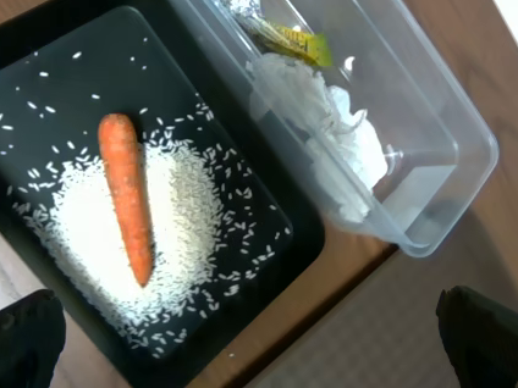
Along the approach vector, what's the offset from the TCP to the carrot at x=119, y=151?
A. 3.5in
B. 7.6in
B. 7.6in
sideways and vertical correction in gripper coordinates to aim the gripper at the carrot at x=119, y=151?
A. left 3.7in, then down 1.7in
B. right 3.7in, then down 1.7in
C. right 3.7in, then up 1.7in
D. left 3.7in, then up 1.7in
A. left 3.7in, then down 1.7in
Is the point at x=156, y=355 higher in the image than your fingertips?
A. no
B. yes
A. no
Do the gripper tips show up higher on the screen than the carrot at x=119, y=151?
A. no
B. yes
A. no
